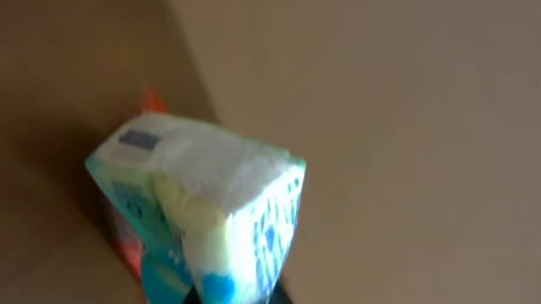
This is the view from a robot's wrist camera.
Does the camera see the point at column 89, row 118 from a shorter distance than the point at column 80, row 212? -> Nope.
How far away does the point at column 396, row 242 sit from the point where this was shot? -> 0.390 m.
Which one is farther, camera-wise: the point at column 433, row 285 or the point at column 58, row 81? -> The point at column 433, row 285.
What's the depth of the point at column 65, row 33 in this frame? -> 0.240 m.
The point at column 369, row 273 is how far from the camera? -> 0.401 m.
